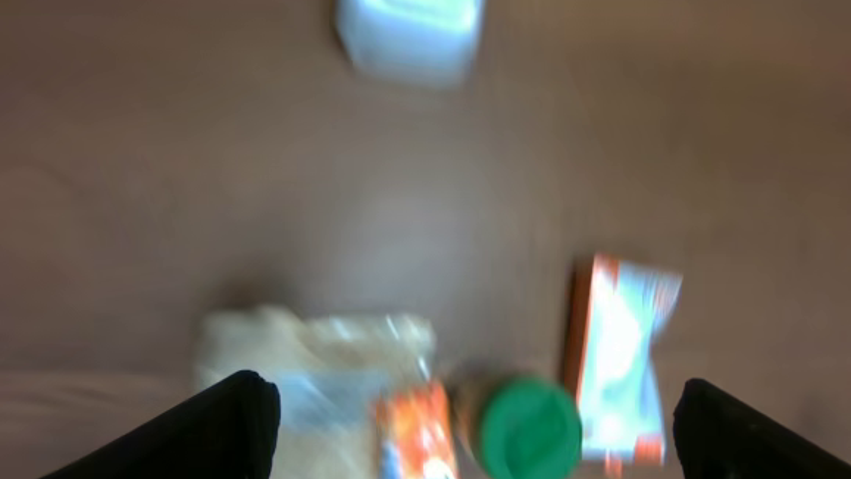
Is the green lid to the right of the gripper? Yes
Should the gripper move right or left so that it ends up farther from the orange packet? right
